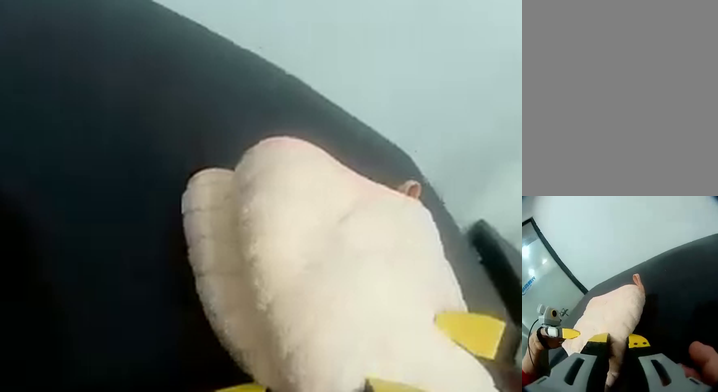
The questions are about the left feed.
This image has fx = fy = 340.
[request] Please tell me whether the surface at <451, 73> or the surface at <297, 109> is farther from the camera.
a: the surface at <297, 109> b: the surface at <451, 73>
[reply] b
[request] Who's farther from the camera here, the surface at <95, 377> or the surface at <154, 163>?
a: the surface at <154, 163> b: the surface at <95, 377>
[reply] a
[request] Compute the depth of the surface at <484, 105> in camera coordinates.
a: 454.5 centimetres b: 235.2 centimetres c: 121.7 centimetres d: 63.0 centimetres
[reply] d
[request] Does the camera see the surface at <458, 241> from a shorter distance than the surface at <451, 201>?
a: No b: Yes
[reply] b
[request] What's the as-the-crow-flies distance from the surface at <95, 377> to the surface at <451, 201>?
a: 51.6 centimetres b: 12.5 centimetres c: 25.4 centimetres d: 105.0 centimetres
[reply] d
